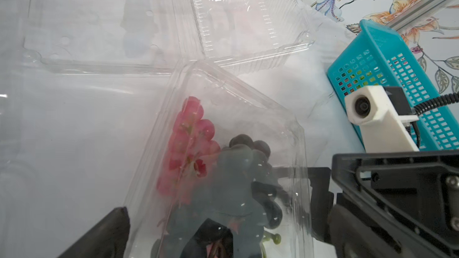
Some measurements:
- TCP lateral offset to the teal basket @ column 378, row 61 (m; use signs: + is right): +0.24
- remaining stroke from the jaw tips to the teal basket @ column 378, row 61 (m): 0.26
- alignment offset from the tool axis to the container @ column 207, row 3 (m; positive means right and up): (-0.03, +0.07)
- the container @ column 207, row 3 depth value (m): 0.31
